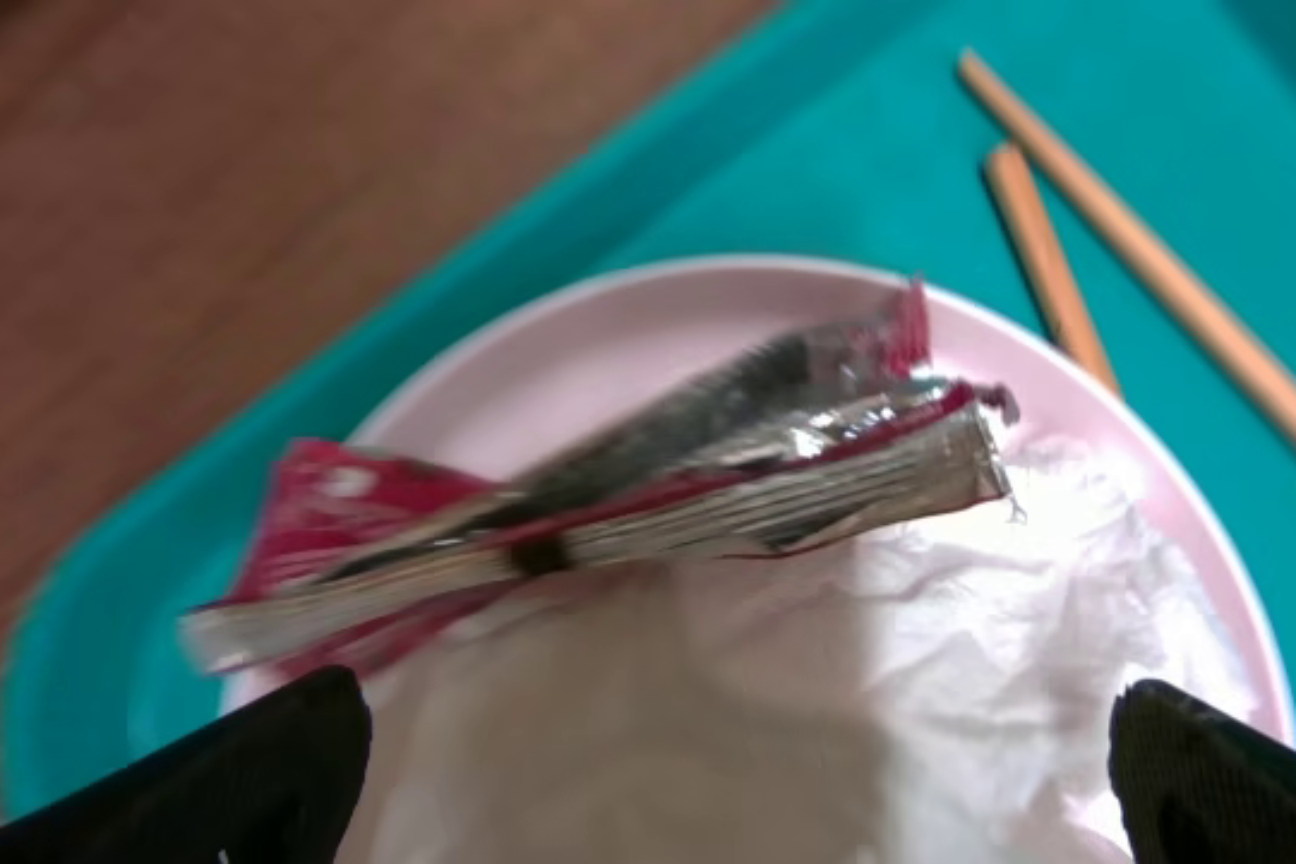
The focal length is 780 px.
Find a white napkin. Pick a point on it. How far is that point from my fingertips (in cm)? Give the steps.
Where the fingertips would meet: at (736, 710), depth ≈ 9.5 cm
White napkin: at (829, 706), depth ≈ 14.7 cm
Forward = object depth - fingertip depth = 14.7 - 9.5 = 5.2 cm
Right of the fingertips ≈ 1.7 cm
Down from the fingertips ≈ 1.8 cm
Total distance = √(forward² + right² + down²) = √(5.2² + 1.7² + 1.8²) = 5.8 cm
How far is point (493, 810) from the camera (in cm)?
15.1
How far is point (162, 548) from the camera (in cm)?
15.4
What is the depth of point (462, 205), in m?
0.17
